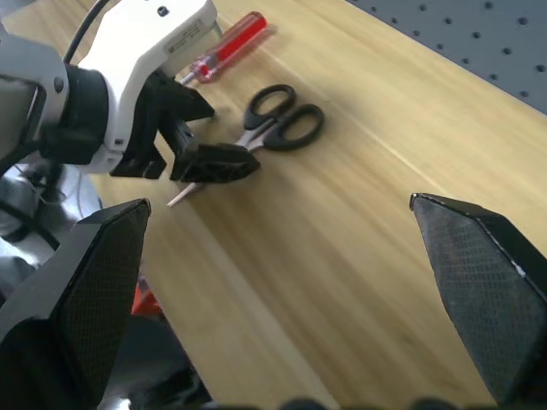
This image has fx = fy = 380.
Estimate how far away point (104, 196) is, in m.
0.309
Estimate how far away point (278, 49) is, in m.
0.366
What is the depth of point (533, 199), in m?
0.243
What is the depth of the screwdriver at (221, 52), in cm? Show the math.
Real span: about 8.7 cm
Opposite edges: (194, 79), (261, 14)
Span in pixels = sqrt((261 - 194)^2 + (79 - 14)^2) = 93 px
Distance from the camera = focal length * real span / span in pixels = 380 * 8.7 / 93 = 35.5 cm
